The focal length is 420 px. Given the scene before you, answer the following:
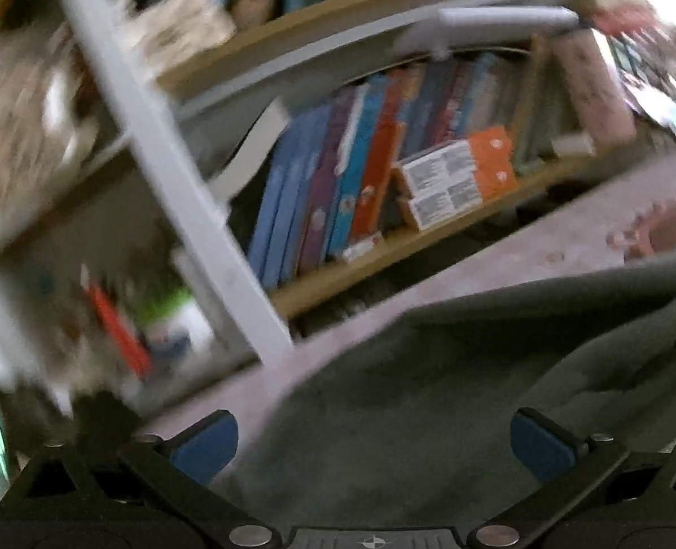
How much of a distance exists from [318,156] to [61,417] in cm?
42.0

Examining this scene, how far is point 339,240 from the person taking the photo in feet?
1.72

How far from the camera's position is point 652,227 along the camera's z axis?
12.96 inches

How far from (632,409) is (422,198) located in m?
0.35

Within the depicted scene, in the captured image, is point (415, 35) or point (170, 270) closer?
point (415, 35)

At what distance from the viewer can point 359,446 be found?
229 mm

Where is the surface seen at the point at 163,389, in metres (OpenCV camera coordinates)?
(-0.235, 0.147, 0.515)

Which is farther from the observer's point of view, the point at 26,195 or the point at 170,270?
the point at 170,270

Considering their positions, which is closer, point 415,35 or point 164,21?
point 164,21

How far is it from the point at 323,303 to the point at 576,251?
1.006 ft

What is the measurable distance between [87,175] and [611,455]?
1.831 feet

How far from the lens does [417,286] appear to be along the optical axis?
449 mm

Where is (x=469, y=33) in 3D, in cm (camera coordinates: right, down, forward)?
(14.8, -29.0, 42.5)

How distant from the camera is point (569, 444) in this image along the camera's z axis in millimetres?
87

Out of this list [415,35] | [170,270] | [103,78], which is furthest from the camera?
[170,270]

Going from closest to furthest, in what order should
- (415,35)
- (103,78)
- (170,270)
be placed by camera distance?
1. (103,78)
2. (415,35)
3. (170,270)

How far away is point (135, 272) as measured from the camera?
614mm

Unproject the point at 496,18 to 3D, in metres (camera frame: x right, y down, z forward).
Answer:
(0.168, -0.292, 0.385)

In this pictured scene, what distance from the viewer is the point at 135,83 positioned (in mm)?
360

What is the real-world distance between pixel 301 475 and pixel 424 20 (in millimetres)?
443

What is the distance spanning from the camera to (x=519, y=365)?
226 mm

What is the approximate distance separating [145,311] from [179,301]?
5.8cm

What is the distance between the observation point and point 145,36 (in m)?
0.37
